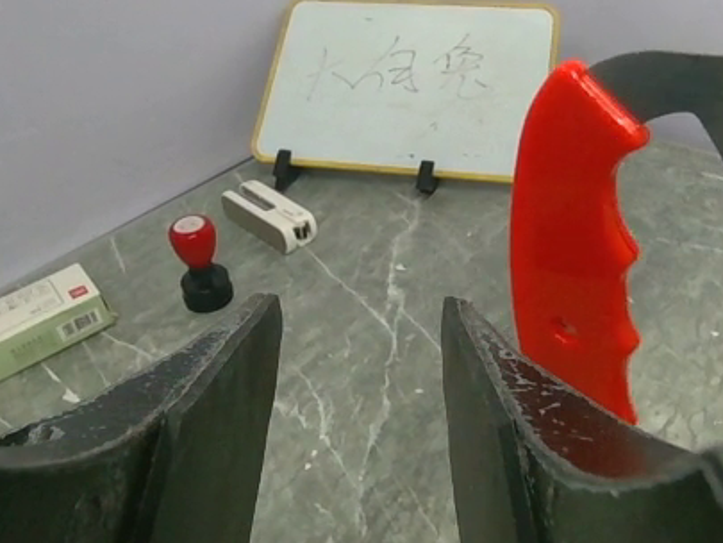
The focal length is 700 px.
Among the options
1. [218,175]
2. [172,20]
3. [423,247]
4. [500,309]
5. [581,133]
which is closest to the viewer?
[581,133]

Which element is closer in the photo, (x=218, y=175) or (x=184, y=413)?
(x=184, y=413)

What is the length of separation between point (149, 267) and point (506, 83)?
388 millimetres

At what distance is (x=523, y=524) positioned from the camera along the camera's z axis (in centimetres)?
7.4

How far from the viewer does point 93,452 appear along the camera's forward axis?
68 millimetres

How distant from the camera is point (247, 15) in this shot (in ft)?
2.381

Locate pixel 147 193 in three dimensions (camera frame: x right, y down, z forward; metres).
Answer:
(-0.223, -0.082, 0.735)

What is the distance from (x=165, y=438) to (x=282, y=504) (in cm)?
36.9

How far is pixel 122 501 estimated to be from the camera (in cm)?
7.1

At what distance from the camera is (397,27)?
0.737m

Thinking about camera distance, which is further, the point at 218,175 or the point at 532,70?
the point at 218,175

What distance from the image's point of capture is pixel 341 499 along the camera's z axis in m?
0.429

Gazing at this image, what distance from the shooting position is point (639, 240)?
603mm

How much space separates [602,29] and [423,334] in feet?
1.541

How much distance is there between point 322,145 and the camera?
0.706m

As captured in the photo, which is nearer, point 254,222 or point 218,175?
point 254,222

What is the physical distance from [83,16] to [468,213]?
39.0 centimetres

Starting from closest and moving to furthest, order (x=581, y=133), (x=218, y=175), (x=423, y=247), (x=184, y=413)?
(x=184, y=413)
(x=581, y=133)
(x=423, y=247)
(x=218, y=175)

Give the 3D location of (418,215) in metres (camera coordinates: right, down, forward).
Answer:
(0.055, -0.054, 0.663)

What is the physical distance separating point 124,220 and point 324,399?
0.350 m

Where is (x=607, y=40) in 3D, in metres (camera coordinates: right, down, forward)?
(0.286, -0.268, 0.784)

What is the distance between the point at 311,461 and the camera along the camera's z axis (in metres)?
0.454

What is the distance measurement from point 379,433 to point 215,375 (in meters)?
0.376
